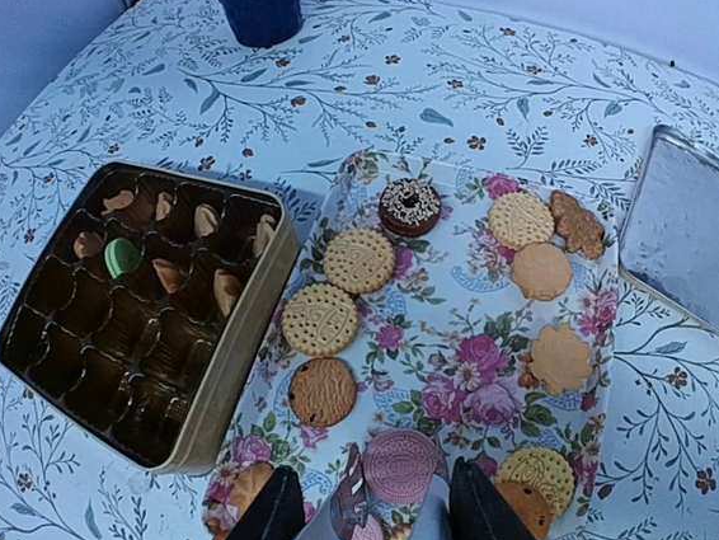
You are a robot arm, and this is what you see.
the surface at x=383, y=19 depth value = 44.7 cm
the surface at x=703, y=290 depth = 25.6 cm
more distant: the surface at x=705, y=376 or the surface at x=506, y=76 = the surface at x=506, y=76
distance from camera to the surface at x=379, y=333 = 27.0 cm
